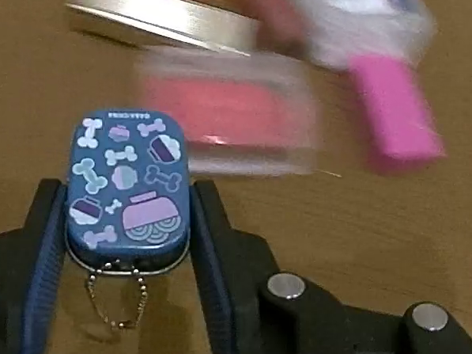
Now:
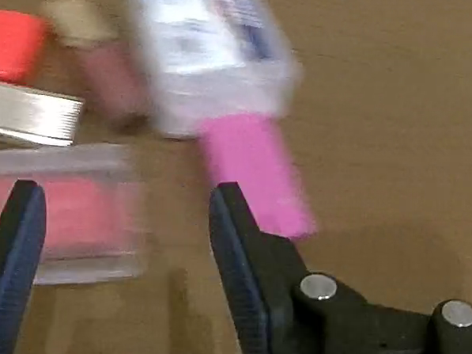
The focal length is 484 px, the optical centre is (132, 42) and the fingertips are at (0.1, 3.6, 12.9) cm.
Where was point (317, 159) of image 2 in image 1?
[440, 106]
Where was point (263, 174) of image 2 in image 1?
[404, 109]
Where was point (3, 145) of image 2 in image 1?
[178, 50]
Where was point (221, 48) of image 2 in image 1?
out of view
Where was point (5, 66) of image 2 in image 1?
out of view
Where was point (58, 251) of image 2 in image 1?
[237, 144]
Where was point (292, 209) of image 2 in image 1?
[429, 135]
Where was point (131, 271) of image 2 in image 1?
[303, 170]
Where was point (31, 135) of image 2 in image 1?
[209, 44]
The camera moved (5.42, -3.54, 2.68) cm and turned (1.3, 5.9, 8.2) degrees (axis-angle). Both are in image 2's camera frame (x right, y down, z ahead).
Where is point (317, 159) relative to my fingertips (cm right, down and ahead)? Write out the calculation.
In image 1: (440, 106)
Lens distortion: too large to triangulate
Estimated depth ~ 19.6 cm
Right of the camera ~ 8.1 cm
Down from the camera ~ 5.1 cm
Offset = (right, down, depth) - fingertips = (8.1, 5.1, 19.6) - (0.1, 3.6, 12.9) = (8.0, 1.5, 6.7) cm
Would closing now pinch that exact spot? no
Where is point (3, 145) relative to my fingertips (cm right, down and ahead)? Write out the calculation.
In image 1: (178, 50)
Lens distortion: small
Corrected for the turn = (178, 50) rotated by (-1.3, -5.9, -8.2) degrees = (130, 58)
Disparity in x = 130 - 3 = 127 px
Pixels from centre = 130 - 132 = -2 px
Depth = (focal length * move right - pixels from centre * move ahead) / disparity = (484 * 5.42 - (-2) * 2.68) / 127 = (2623.28 - (-5.36)) / 127 = 2628.64 / 127 = 20.7 cm
Right of the camera ~ -5.8 cm
Down from the camera ~ 4.6 cm
Offset = (right, down, depth) - fingertips = (-5.8, 4.6, 20.7) - (0.1, 3.6, 12.9) = (-5.9, 1.0, 7.8) cm
Would closing now pinch that exact spot? no
